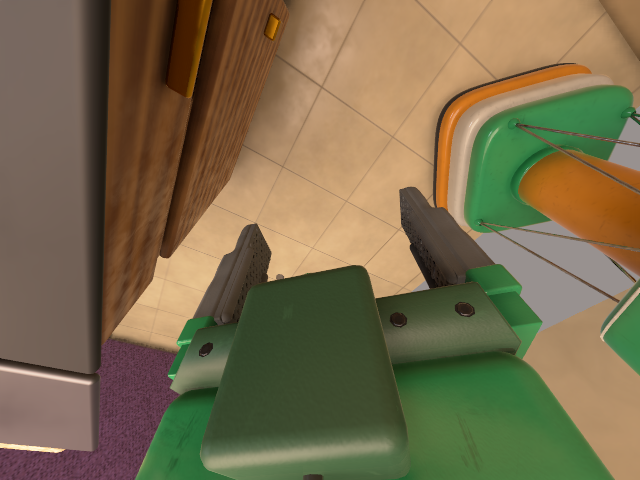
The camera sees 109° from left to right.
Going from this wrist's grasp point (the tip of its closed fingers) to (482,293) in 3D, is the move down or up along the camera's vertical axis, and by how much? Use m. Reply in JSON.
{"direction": "down", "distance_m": 0.026}

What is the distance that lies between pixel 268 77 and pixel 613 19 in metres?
1.105

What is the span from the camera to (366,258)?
1310mm

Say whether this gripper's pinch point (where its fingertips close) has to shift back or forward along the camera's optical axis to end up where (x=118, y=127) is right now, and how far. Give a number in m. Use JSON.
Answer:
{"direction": "forward", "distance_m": 0.035}

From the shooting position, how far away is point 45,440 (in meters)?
0.175

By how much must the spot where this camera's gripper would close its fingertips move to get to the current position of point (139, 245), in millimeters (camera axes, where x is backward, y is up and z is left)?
(-187, -19, 278)

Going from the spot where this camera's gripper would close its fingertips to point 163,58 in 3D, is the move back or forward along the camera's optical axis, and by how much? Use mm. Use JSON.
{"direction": "forward", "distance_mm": 51}

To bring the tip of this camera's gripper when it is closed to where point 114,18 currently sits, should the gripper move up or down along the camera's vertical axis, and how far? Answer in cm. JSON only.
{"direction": "up", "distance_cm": 13.1}

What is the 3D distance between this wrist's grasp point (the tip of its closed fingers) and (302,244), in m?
1.090

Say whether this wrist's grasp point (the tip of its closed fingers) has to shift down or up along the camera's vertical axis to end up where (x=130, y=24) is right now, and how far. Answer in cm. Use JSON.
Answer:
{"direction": "up", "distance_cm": 13.9}

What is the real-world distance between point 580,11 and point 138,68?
122.3 centimetres

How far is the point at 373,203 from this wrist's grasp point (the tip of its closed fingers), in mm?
986

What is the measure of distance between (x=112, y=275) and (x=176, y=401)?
335 millimetres

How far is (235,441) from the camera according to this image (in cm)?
3.4

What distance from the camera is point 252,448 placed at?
3.3 cm

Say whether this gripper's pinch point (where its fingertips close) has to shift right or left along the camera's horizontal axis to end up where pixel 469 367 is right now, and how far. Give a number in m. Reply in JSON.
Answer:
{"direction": "right", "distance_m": 0.027}

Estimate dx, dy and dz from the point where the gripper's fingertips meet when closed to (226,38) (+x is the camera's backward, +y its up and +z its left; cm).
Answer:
(-16.2, 27.0, 13.7)

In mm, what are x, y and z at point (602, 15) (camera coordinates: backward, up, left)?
(-713, 699, -879)

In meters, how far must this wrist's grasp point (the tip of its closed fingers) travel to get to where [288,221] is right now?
1.012

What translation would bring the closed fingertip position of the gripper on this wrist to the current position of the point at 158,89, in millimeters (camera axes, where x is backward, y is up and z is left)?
(-64, 135, 163)
